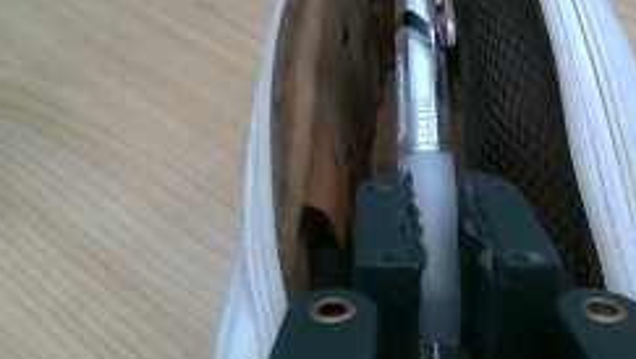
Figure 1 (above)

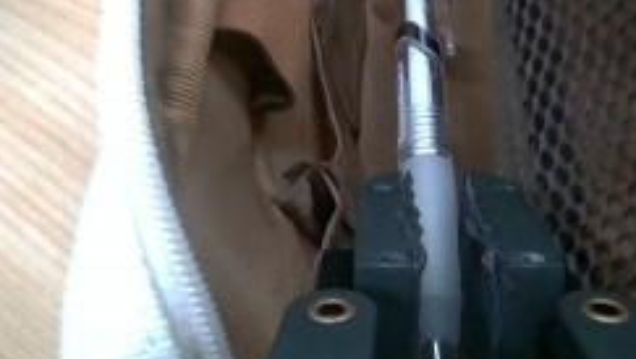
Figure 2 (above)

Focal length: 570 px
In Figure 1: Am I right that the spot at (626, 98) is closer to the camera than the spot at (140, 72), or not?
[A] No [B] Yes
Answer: B
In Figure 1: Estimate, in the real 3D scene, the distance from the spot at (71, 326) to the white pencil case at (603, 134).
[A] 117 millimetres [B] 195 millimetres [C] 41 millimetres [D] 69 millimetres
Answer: B
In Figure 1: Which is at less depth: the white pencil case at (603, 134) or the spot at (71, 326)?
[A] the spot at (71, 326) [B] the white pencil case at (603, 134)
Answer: B
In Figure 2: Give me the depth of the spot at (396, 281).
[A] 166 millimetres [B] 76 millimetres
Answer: B
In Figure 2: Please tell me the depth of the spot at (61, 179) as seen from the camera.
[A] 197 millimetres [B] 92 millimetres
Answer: A
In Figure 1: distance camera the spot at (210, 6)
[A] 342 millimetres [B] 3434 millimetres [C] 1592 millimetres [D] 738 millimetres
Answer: A
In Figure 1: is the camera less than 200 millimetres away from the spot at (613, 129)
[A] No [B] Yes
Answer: B
